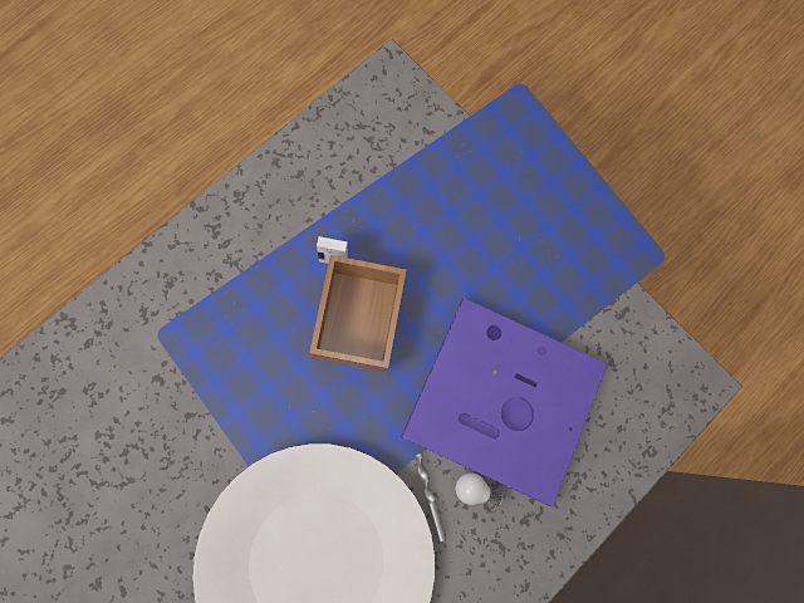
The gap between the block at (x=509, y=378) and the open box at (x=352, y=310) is 0.04 m.
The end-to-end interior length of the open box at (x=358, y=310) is 0.09 m.
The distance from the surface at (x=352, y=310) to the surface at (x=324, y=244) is 0.08 m.
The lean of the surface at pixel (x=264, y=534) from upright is 89 degrees.
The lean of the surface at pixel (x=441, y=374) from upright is 90 degrees.
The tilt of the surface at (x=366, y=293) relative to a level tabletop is 0 degrees.
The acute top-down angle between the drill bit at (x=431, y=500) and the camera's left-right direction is 74 degrees.
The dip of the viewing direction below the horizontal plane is 78 degrees.
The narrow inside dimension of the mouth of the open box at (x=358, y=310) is 0.07 m.
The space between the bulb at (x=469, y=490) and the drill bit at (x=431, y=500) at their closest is 0.02 m.
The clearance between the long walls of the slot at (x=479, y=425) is 0.01 m.
